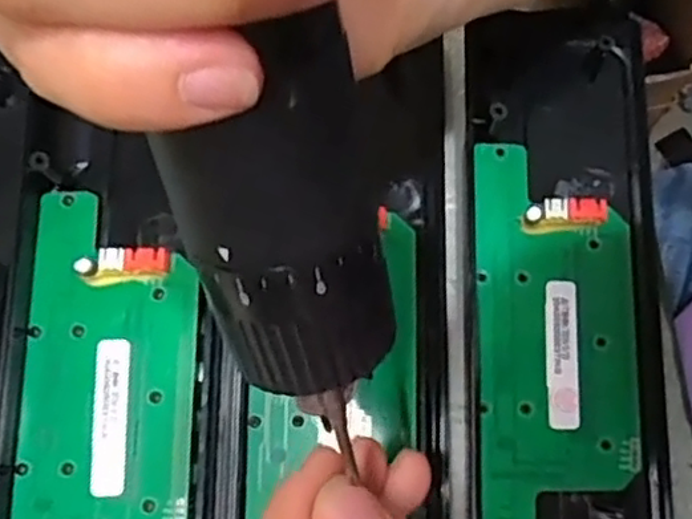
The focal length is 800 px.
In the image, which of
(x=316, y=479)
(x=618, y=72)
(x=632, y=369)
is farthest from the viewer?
(x=618, y=72)

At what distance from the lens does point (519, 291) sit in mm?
264

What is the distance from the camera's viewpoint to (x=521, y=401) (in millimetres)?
255

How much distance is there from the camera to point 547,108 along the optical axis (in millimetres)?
287

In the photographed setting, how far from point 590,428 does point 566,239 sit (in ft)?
0.211

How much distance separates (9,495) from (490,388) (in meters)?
0.156

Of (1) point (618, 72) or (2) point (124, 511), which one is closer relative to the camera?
(2) point (124, 511)

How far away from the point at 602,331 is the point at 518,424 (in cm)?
4.2

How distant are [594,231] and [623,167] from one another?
3.2cm

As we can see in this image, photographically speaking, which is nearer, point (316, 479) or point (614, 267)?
point (316, 479)

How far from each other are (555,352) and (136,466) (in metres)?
0.141

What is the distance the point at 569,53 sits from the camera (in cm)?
28.9

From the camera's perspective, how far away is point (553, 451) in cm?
25.0

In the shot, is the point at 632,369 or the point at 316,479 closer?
the point at 316,479

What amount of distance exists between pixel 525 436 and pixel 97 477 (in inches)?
5.39

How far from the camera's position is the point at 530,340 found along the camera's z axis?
0.854 ft

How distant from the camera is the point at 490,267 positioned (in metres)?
0.266

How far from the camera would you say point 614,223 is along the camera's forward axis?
0.267 m

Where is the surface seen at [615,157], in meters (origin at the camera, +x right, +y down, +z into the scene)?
(0.099, -0.037, 0.281)

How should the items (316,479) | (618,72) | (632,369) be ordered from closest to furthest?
(316,479), (632,369), (618,72)

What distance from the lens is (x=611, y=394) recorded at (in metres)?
0.254

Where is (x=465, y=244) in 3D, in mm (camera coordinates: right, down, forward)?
(43, -5, 277)

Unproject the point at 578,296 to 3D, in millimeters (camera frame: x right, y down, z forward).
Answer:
(79, 13, 262)
